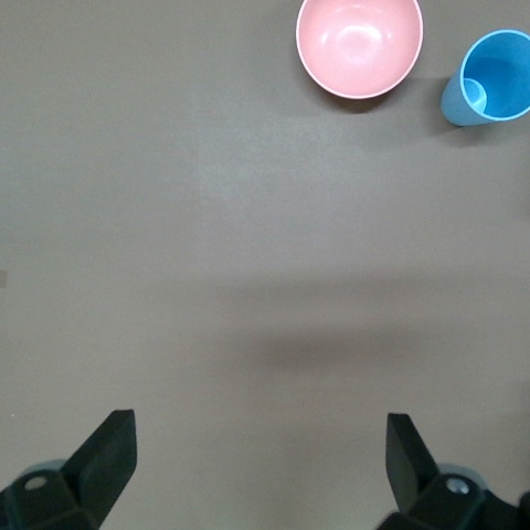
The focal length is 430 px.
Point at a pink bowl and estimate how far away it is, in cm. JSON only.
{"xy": [358, 44], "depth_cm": 49.3}
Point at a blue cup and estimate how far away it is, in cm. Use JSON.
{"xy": [500, 82], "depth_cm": 46.9}
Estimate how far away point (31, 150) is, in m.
0.533
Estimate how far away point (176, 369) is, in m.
0.569
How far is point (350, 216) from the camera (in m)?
0.533
